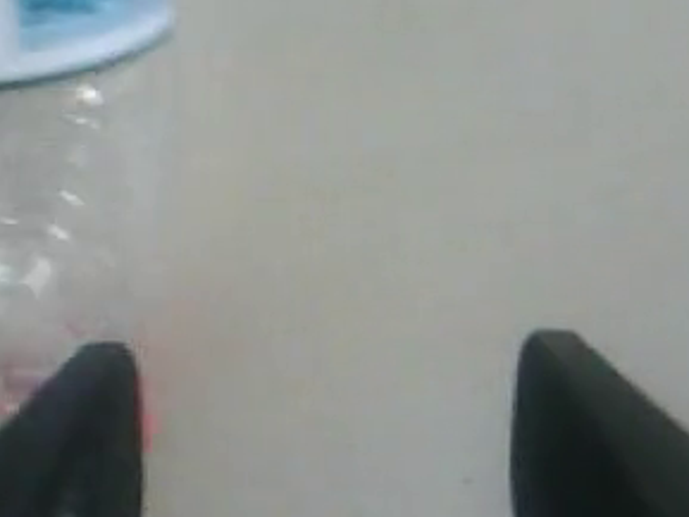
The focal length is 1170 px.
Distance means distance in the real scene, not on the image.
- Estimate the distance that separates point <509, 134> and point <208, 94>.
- 6.7 cm
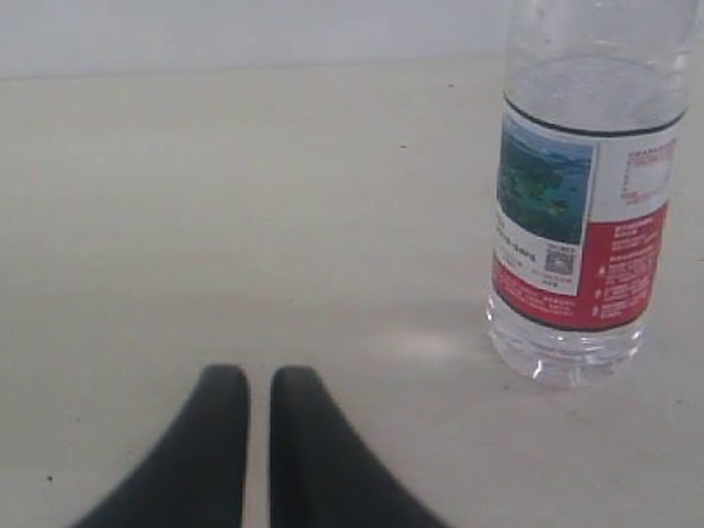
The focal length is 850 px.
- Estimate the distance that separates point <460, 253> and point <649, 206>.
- 14.9 cm
